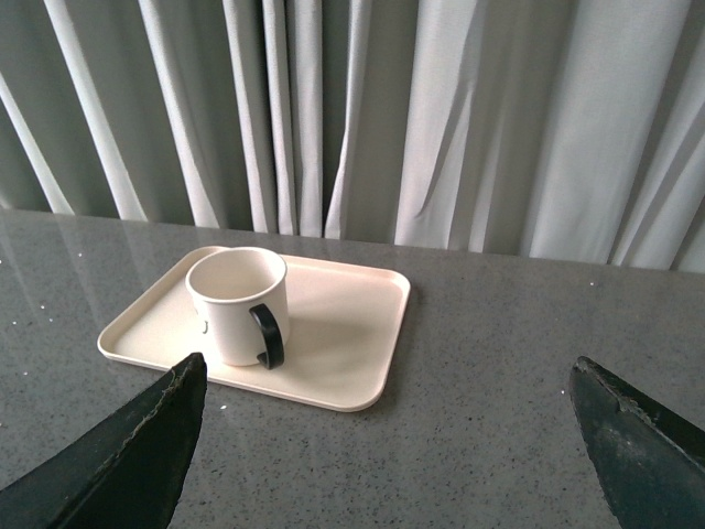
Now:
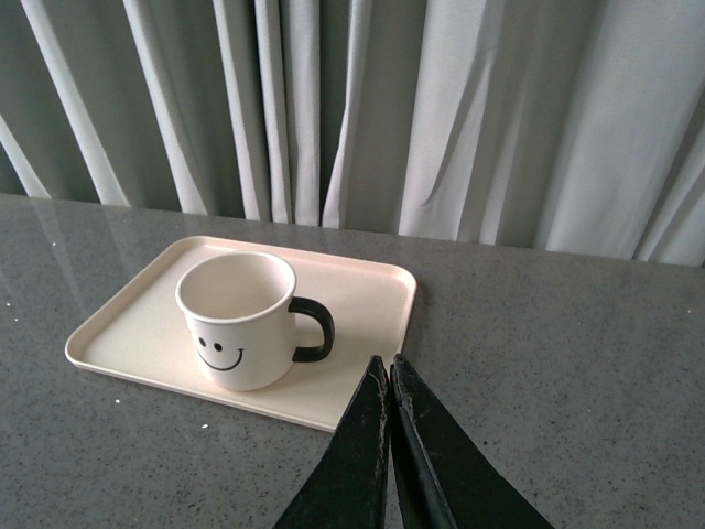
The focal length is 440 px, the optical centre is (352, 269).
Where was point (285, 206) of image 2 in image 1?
[291, 219]
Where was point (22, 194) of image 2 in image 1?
[48, 211]
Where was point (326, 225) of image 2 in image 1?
[328, 236]
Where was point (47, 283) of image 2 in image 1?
[76, 289]
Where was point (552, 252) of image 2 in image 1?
[534, 259]
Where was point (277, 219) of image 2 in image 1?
[283, 232]
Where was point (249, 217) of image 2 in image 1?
[257, 230]
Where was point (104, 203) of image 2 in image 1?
[123, 218]
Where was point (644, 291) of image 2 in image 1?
[617, 292]
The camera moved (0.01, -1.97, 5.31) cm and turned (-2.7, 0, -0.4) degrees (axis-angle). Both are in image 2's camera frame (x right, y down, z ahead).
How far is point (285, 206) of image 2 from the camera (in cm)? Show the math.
Match in image 1: (291, 219)
Lens distortion: small
With the camera's turn undone = (291, 219) rotated by (2.7, 0, 0.4) degrees = (291, 197)
Disparity in y = 197 - 206 = -9 px, too small to triangulate
Depth ~ 60.0 cm
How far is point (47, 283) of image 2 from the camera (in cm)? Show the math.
Match in image 1: (76, 289)
Lens distortion: small
With the camera's turn undone = (76, 289) rotated by (2.7, 0, 0.4) degrees = (76, 266)
Disparity in x = 76 - 47 = 29 px
Pixels from centre = 76 - 352 = -276 px
Depth = (focal length * move right - pixels from centre * move ahead) / disparity = (440 * 0.01 - (-276) * 5.31) / 29 = (4.4 - (-1465.56)) / 29 = 1469.96 / 29 = 50.7 cm
